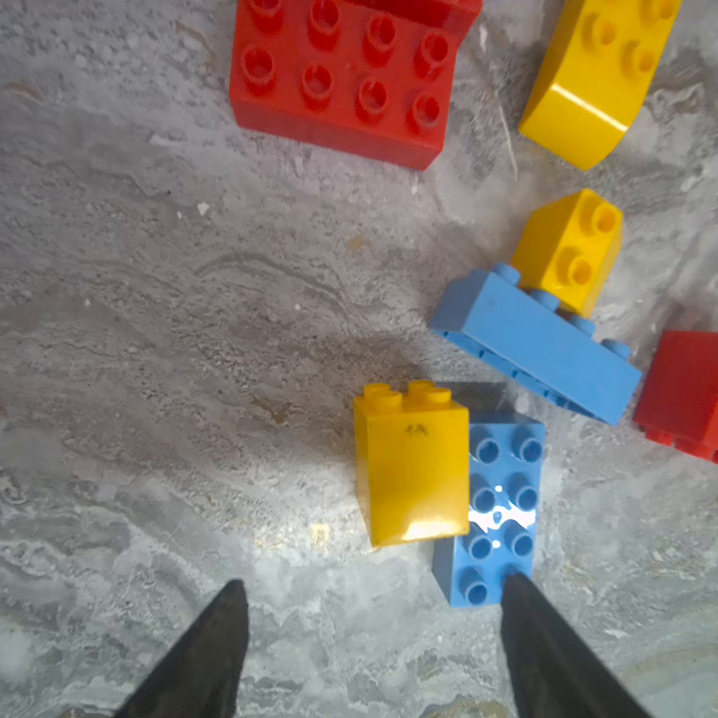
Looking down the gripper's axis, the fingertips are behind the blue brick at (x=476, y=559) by 3.6 centimeters.
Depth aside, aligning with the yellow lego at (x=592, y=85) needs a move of 7.3 centimeters to the right and 10.6 centimeters up.
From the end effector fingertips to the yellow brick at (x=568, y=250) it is 11.1 centimeters.
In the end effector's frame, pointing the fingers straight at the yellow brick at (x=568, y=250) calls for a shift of 6.2 centimeters to the right and 6.2 centimeters up.
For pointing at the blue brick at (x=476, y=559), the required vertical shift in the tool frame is down.
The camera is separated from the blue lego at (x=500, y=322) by 12.3 centimeters.
